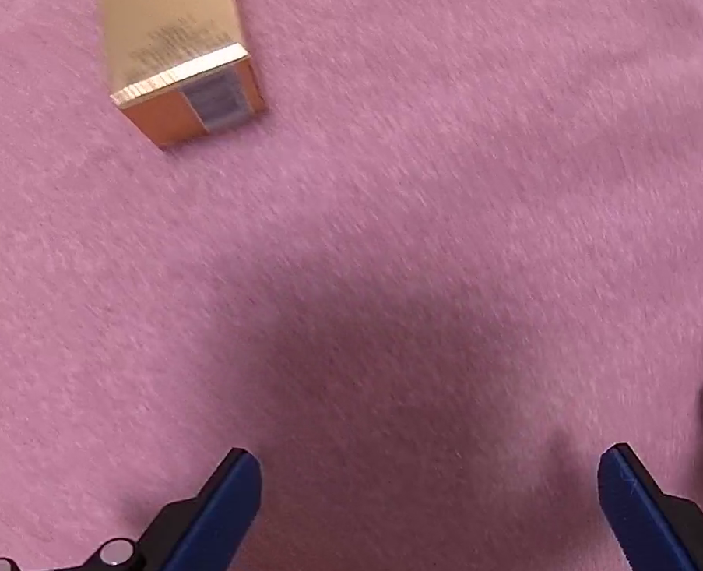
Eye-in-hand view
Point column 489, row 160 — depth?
~13.8 centimetres
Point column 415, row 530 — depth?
~12.9 centimetres
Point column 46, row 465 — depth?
~12.1 centimetres
